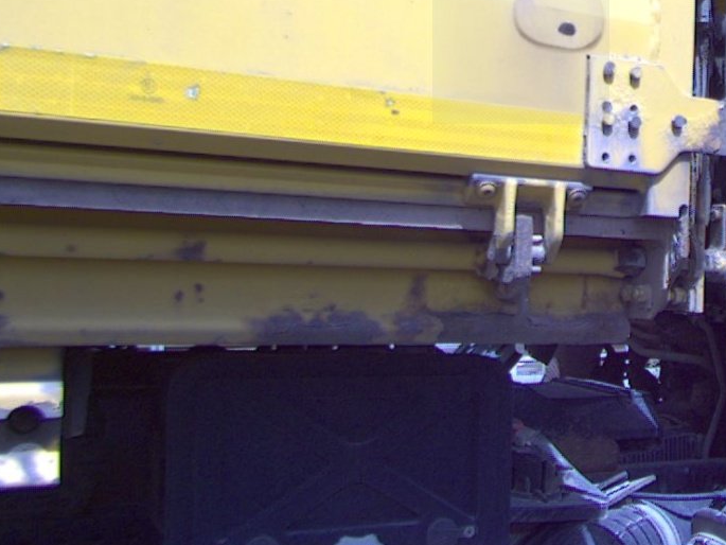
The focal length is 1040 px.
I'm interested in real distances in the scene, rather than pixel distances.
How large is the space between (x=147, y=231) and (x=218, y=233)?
0.20 metres

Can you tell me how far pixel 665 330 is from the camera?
103 inches

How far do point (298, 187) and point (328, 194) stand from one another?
0.32ft

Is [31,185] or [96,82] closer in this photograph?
[31,185]

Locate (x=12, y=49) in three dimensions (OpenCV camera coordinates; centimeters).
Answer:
(-38, -25, 133)

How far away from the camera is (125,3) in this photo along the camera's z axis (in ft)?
4.54

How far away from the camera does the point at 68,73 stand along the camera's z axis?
4.45 feet

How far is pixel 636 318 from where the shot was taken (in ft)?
8.80

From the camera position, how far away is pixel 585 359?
3.24 m

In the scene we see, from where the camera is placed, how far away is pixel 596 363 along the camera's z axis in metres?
3.22

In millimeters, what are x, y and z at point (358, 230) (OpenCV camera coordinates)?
(1, -48, 1283)

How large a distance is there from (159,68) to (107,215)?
237 mm

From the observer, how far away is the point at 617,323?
276cm

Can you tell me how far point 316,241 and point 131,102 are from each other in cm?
37

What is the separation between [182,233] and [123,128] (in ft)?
1.08

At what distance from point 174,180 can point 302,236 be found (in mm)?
242

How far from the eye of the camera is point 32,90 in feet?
4.40

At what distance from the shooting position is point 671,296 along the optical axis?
8.47 ft

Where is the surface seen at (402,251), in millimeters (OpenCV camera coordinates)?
(57, -27, 1436)
